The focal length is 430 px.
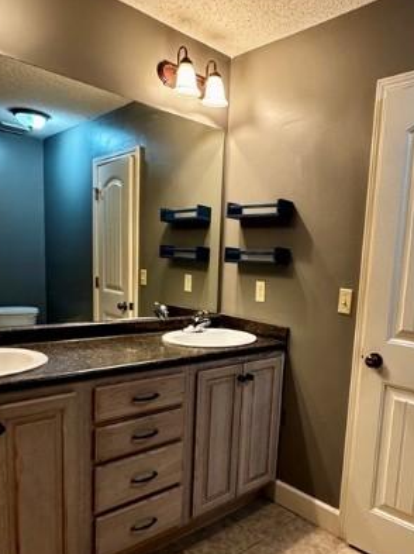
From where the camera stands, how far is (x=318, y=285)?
2.09 m

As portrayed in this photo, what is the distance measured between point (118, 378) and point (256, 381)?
2.46 feet

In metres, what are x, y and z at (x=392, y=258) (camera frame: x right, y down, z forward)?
(0.80, -0.07, 1.74)

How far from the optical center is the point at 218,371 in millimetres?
1939

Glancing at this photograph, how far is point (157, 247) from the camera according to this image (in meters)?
2.49

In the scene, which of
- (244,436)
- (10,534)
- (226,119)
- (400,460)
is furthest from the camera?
(226,119)

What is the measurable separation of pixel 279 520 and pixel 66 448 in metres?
1.23

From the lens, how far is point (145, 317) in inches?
94.7

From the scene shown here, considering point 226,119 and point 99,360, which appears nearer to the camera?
point 99,360

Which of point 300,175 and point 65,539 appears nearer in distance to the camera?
point 65,539

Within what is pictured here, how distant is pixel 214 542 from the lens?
1930mm

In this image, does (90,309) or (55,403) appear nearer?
(55,403)

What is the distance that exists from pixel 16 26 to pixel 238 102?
3.66 ft

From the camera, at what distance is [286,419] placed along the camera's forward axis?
222 cm

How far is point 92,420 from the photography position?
1.58 metres

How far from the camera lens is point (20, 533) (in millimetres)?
1436

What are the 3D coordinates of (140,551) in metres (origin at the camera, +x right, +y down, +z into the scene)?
(-0.28, 1.19, 1.77)

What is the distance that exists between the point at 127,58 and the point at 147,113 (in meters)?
0.24

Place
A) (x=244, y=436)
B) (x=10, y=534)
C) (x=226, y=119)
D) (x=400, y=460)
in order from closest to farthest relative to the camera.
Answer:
(x=10, y=534) → (x=400, y=460) → (x=244, y=436) → (x=226, y=119)

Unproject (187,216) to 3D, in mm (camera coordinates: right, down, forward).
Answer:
(-82, -320, 2511)

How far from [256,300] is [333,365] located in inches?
23.6

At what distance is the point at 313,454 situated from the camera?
207 cm

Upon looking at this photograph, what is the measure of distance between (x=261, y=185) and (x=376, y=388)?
1248 millimetres
